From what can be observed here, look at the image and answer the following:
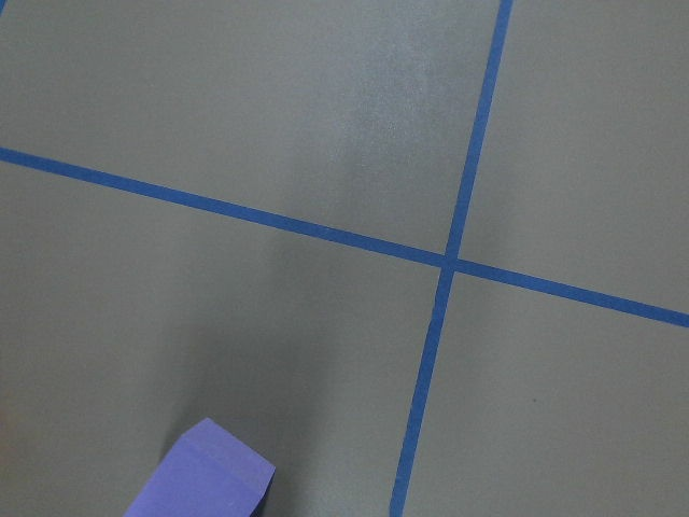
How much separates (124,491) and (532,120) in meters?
0.408

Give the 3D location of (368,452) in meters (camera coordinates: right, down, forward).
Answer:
(0.017, 0.139, 0.353)

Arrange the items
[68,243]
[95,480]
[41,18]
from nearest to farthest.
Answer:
[95,480] < [68,243] < [41,18]

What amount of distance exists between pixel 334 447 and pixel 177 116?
27.5cm

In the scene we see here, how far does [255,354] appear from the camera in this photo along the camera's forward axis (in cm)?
36.0

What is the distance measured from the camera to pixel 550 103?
39.2 centimetres

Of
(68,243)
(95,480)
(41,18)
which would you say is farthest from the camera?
(41,18)

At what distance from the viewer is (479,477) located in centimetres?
35.2

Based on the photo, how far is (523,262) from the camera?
37.4 cm

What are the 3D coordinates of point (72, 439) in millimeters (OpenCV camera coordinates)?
(-192, 130, 350)

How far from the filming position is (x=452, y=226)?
1.236 feet

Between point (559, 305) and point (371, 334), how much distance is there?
0.142 metres

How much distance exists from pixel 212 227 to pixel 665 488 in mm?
379

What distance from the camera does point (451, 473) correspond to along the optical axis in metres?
0.352

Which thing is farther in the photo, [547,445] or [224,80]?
[224,80]

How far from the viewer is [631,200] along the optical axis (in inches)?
15.05

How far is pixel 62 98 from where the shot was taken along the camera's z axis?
15.16 inches

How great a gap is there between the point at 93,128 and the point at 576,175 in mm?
375

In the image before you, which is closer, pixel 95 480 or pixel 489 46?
pixel 95 480

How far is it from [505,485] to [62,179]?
1.298ft

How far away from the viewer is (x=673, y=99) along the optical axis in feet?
1.294

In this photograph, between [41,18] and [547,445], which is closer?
[547,445]

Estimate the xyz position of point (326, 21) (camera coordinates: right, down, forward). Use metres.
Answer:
(-0.014, -0.189, 0.399)
